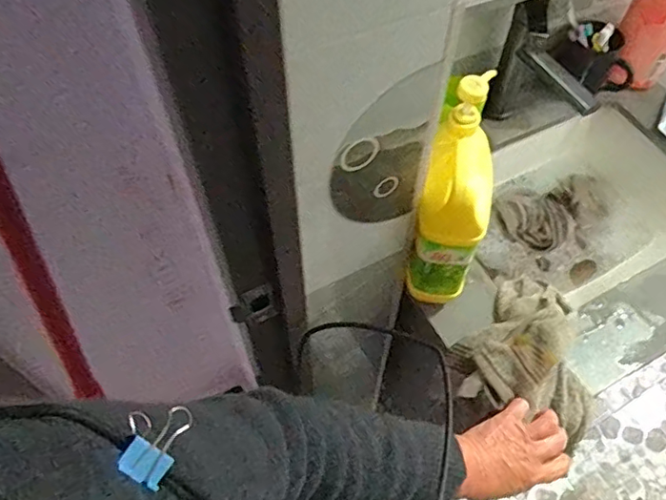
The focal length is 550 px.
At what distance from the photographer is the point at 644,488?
4.264 ft

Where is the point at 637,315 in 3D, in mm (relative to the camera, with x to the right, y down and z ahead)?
(387, 83, 676)

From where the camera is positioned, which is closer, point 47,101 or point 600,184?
point 47,101

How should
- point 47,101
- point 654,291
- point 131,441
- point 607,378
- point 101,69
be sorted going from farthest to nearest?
point 654,291
point 607,378
point 47,101
point 101,69
point 131,441

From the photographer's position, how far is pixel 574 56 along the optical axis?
857 millimetres

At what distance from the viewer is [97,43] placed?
38.3cm

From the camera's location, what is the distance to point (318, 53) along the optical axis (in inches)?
13.51

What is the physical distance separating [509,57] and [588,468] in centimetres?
103.6

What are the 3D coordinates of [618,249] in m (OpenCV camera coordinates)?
(0.455, -0.001, 0.852)

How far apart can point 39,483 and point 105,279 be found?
66.8 centimetres

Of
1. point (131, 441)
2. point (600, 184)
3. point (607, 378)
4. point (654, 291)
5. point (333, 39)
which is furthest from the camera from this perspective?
point (600, 184)

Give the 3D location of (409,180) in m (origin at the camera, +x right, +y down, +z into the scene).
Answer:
(0.072, -0.065, 0.517)

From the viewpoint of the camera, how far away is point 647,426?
137.5cm

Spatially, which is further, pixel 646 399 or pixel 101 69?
pixel 646 399

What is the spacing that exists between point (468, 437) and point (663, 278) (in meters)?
0.380

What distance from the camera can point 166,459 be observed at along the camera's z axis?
25.5 cm

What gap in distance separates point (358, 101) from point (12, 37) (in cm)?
23.0

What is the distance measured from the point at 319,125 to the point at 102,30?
0.492 ft

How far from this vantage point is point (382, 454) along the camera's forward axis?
1.448 ft

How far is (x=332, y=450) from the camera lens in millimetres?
410

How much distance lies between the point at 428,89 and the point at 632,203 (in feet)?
2.162

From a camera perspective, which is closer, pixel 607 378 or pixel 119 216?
pixel 607 378

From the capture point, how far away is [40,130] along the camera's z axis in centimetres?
52.7
